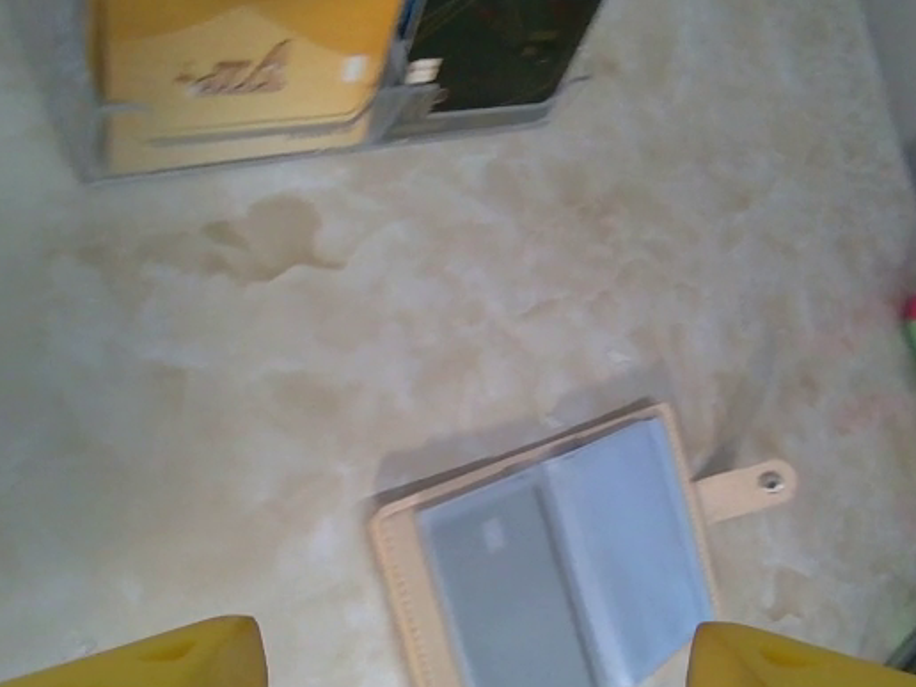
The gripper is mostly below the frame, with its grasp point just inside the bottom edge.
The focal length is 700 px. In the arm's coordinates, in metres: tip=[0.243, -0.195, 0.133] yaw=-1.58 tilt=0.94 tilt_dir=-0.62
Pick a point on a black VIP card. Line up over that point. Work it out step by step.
Black VIP card: at (496, 47)
Spot straight below the gripper: (192, 618)
Gap right in the picture ~ 0.070 m
Gap up in the picture ~ 0.194 m
Picture right, in the arm's axes = (cos(yaw), sin(yaw)) = (cos(-1.58), sin(-1.58)) = (-0.009, -1.000)
Picture up, in the arm's axes = (-sin(yaw), cos(yaw)) = (1.000, -0.009)
Move = gap right * picture right + gap up * picture up = 0.070 * (-0.009, -1.000) + 0.194 * (1.000, -0.009) = (0.193, -0.072) m
Target = tip + move = (0.243, -0.195) + (0.193, -0.072) = (0.436, -0.267) m
Length of the move = sqrt(0.193**2 + (-0.072)**2) = 0.206 m
Lined up before the move (within 0.02 m)? 0.206 >= 0.02, so no
